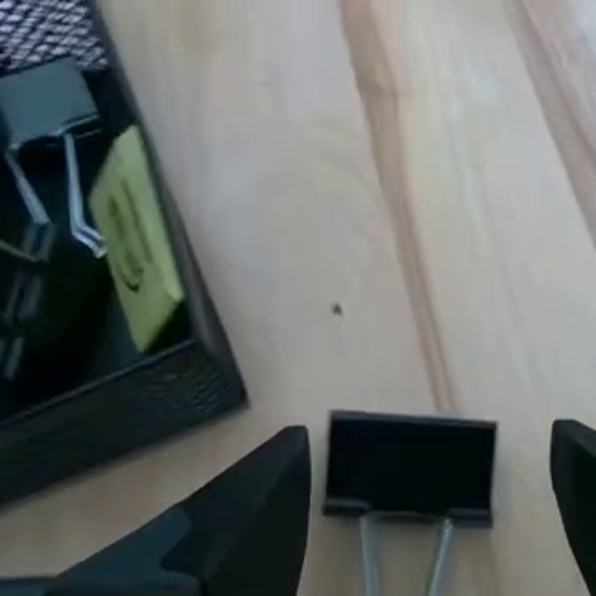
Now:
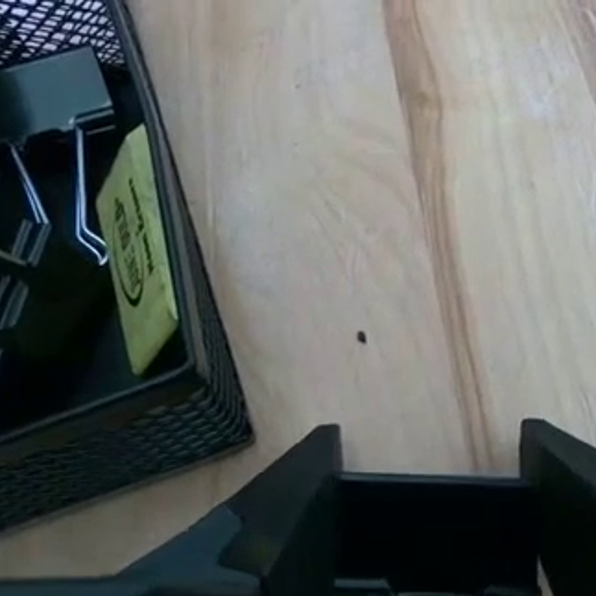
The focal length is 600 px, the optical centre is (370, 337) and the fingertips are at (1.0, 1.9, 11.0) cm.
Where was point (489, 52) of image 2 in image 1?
[438, 45]
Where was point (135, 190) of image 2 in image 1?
[129, 190]
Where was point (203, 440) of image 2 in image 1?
[206, 403]
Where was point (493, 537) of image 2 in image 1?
[456, 469]
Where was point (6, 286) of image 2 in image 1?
[21, 280]
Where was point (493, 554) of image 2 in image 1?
[456, 482]
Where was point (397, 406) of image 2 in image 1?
[371, 367]
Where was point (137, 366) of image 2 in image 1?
[141, 343]
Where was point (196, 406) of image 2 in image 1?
[200, 374]
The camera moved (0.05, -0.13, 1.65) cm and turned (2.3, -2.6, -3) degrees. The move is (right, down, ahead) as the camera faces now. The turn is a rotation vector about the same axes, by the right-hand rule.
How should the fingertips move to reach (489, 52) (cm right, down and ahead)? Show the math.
Match in image 1: (438, 45)
Lens distortion: small
Corrected for the turn = (438, 45) rotated by (-2.3, 2.6, 3) degrees = (479, 77)
Parallax in y = 77 − 52 = 25 px
Pixels from centre = 77 − 337 = -260 px
Depth = (focal length × move down − pixels from centre × move ahead) / parallax = (600 × (-0.13) − (-260) × 1.65) / 25 = (-78 − (-429)) / 25 = 351 / 25 = 14.0 cm
Right of the camera = (x − centre x) × depth / focal length = (489 − 370) × 14.0 / 600 = 2.8 cm
Down from the camera = (y − centre y) × depth / focal length = (52 − 337) × 14.0 / 600 = -6.7 cm
From the fingertips = (right, down, depth) − fingertips = (2.8, -6.7, 14.0) − (1.0, 1.9, 11.0) = (1.8, -8.6, 3.0) cm
Between the fingers? no
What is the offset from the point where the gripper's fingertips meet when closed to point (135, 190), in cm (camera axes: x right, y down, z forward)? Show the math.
Match in image 1: (129, 190)
Lens distortion: small
Corrected for the turn = (129, 190) rotated by (-2.3, 2.6, 3) degrees = (169, 206)
Parallax in x = 169 − 135 = 34 px
Pixels from centre = 169 − 370 = -201 px
Depth = (focal length × move right − pixels from centre × move ahead) / parallax = (600 × 0.05 − (-201) × 1.65) / 34 = (30 − (-331.65)) / 34 = 361.65 / 34 = 10.6 cm
Right of the camera = (x − centre x) × depth / focal length = (135 − 370) × 10.6 / 600 = -4.2 cm
Down from the camera = (y − centre y) × depth / focal length = (190 − 337) × 10.6 / 600 = -2.6 cm
From the fingertips = (right, down, depth) − fingertips = (-4.2, -2.6, 10.6) − (1.0, 1.9, 11.0) = (-5.2, -4.5, -0.4) cm
Between the fingers? no
